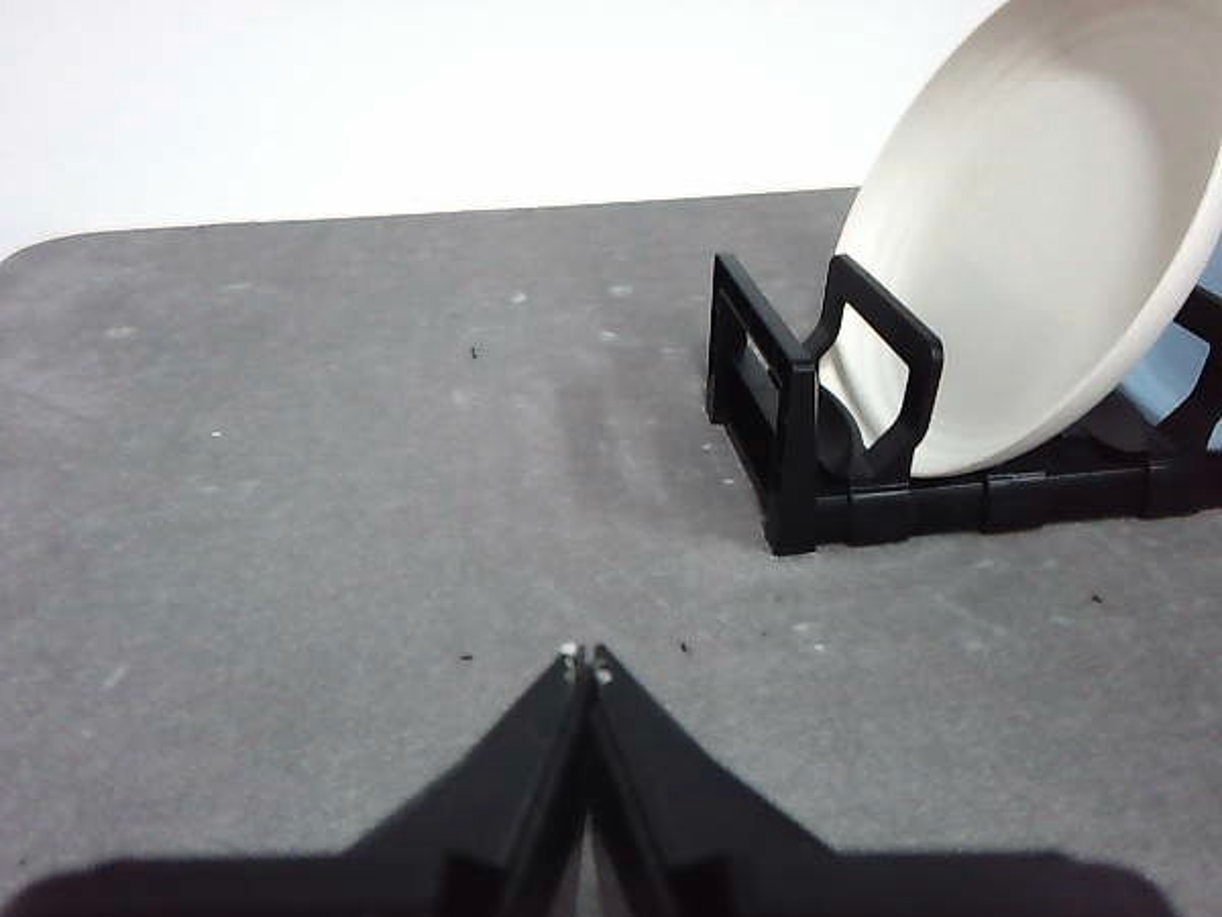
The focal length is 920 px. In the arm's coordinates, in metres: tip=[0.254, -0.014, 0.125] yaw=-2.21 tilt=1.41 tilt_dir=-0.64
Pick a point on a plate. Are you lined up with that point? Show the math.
Plate: at (1039, 204)
Where the gripper would land if lowered vertically: below the image
Gap right in the image ≈ 0.176 m
Gap up in the image ≈ 0.264 m
Image right, in the arm's axes = (cos(yaw), sin(yaw)) = (cos(-2.21), sin(-2.21)) = (-0.597, -0.803)
Image up, in the arm's axes = (-sin(yaw), cos(yaw)) = (0.803, -0.597)
Move = gap right × image right + gap up × image up = 0.176 × (-0.597, -0.803) + 0.264 × (0.803, -0.597) = (0.107, -0.299) m
Target = tip + move = (0.254, -0.014) + (0.107, -0.299) = (0.361, -0.313) m
Length of the move = √(0.107² + (-0.299)²) = 0.318 m
Lined up (within 0.02 m)? 0.318 ≥ 0.02, so no
